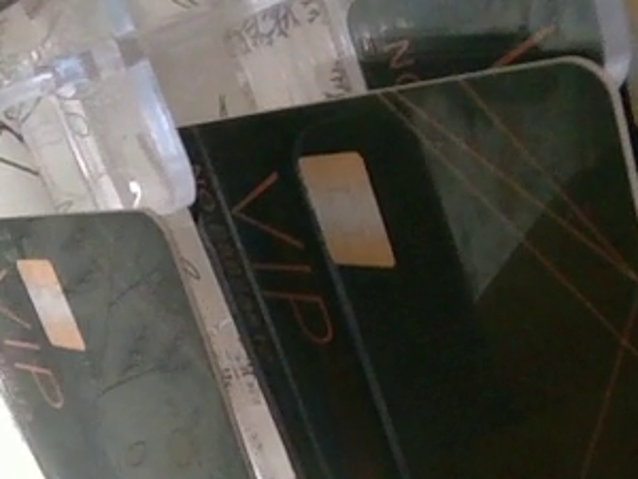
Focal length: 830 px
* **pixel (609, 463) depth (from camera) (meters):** 0.070
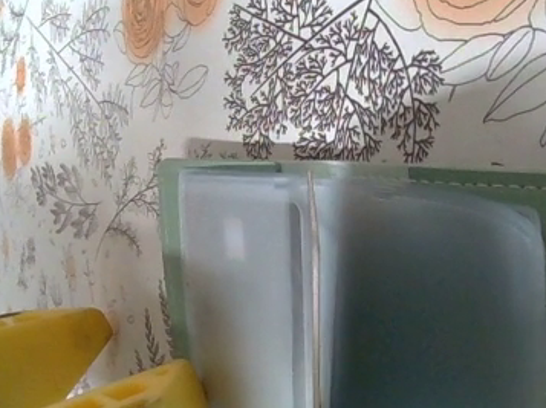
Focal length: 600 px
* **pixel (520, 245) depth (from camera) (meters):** 0.094
